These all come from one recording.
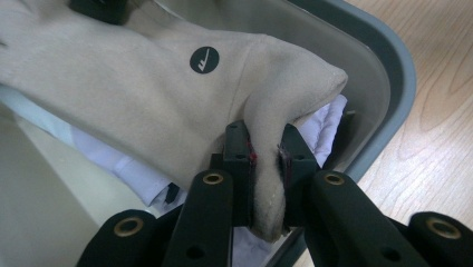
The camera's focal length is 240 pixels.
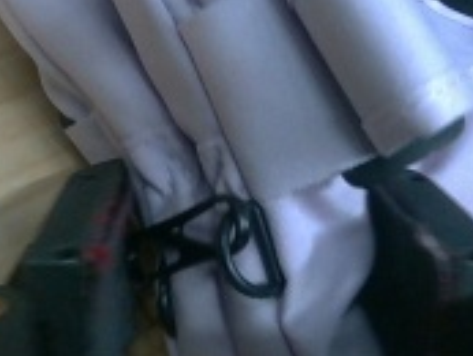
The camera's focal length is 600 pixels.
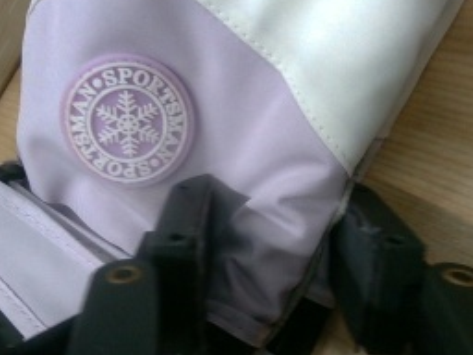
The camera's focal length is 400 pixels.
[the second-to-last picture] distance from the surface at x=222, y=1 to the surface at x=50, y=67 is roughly 4 cm
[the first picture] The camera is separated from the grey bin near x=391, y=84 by 11 cm.
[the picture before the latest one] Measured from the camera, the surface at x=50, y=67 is 10 cm away.
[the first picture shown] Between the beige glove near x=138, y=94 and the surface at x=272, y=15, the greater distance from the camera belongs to the surface at x=272, y=15.
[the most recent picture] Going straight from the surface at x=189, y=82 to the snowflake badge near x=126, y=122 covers 2 cm.
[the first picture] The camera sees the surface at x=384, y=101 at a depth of 11 cm.
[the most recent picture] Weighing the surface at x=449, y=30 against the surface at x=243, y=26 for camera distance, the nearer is the surface at x=243, y=26.
